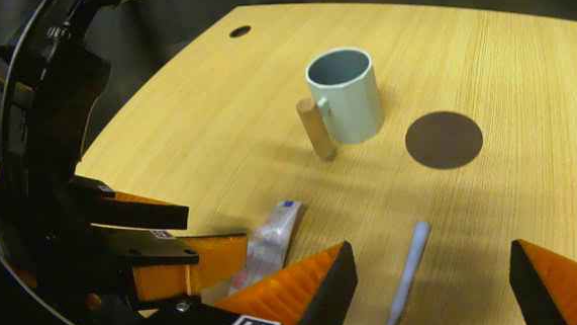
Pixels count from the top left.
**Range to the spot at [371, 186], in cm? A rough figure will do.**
About 32 cm from the camera.

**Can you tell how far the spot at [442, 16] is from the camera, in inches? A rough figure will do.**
I'd say 19 in.

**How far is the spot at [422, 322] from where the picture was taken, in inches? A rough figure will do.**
The spot at [422, 322] sits about 9 in away.

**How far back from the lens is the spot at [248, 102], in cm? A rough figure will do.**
Estimated at 49 cm.

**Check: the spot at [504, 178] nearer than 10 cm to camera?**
no

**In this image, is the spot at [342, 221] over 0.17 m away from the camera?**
yes

